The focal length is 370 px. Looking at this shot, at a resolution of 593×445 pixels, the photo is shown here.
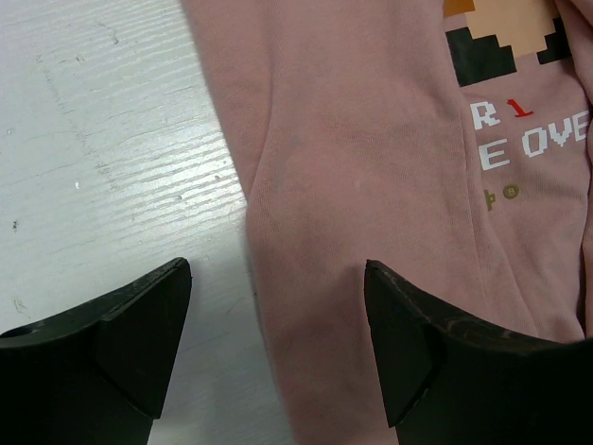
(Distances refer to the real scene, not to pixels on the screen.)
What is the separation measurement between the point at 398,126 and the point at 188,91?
9.6cm

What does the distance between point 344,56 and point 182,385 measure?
16.4 cm

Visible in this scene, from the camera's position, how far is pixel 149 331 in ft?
0.35

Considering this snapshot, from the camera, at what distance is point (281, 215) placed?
0.16 metres

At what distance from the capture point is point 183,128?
0.16 m

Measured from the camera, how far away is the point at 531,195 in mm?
185

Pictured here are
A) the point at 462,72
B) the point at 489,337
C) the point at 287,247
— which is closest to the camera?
the point at 489,337

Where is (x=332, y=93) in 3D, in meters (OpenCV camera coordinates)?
(0.016, -0.058, 0.167)

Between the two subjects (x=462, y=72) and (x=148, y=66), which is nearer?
(x=148, y=66)

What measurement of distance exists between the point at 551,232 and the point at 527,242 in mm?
13

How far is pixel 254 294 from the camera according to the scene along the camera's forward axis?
16.7 centimetres

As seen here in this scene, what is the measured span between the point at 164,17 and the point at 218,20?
0.083 ft

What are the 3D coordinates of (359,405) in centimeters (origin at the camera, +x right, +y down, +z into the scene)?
(2.9, 8.4, 16.8)

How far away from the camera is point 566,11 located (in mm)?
188

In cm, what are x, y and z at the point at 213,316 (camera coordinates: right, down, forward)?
(-3.7, 4.2, 16.4)

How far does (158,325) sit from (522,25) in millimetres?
220

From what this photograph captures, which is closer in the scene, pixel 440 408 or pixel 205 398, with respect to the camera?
pixel 440 408

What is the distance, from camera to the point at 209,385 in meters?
0.16

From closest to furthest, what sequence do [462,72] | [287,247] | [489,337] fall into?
[489,337] → [287,247] → [462,72]

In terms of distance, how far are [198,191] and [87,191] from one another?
47mm

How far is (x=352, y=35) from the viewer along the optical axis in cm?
17.0

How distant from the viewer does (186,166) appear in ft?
0.54
